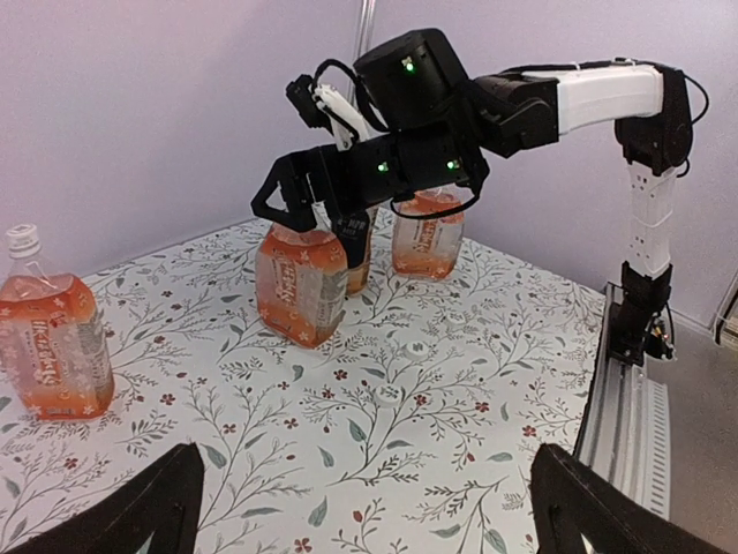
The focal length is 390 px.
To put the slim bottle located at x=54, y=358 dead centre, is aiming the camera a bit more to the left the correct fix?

yes

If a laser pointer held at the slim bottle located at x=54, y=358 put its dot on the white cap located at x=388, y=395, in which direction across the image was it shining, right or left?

right

